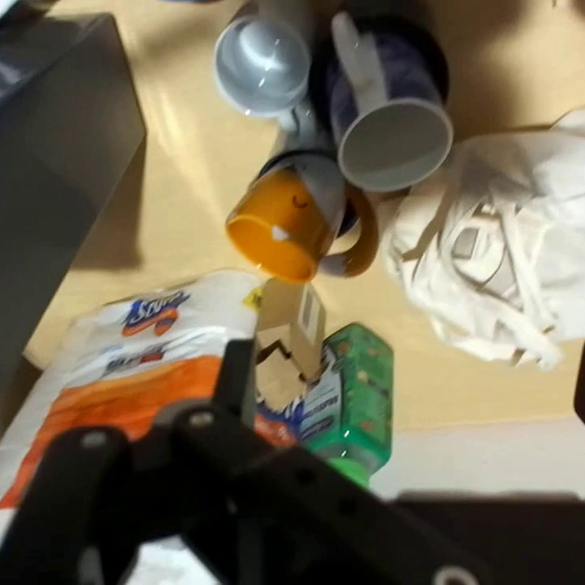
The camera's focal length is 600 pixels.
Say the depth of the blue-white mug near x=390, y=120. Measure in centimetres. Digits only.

39.4

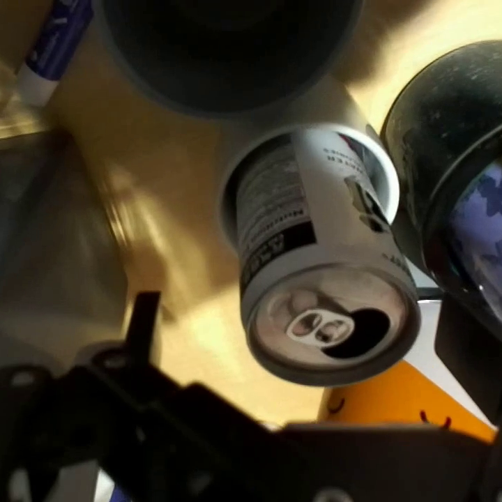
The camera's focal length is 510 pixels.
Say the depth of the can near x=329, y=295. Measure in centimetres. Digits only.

17.4

